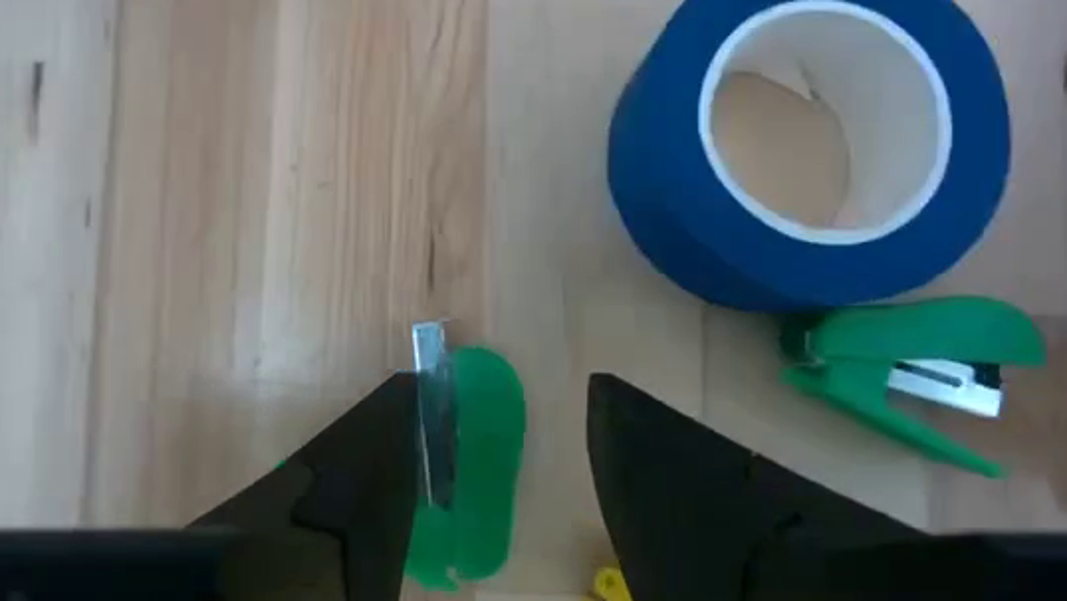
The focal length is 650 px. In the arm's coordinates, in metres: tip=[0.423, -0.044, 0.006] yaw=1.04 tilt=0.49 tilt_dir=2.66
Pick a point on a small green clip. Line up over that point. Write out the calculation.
Small green clip: pixel (465, 461)
Where the gripper would land: (507, 400)
Gap right in the picture ≈ -0.007 m
Gap up in the picture ≈ -0.010 m
Picture right, in the arm's axes = (cos(yaw), sin(yaw)) = (cos(1.04), sin(1.04)) = (0.506, 0.862)
Picture up, in the arm's axes = (-sin(yaw), cos(yaw)) = (-0.862, 0.506)
Move = gap right × picture right + gap up × picture up = -0.007 × (0.506, 0.862) + (-0.010) × (-0.862, 0.506) = (0.005, -0.011) m
Target = tip + move = (0.423, -0.044) + (0.005, -0.011) = (0.428, -0.055) m
Distance to move = √(0.005² + (-0.011)²) = 0.012 m
Lined up already (within 0.02 m)? 0.012 < 0.02, so yes
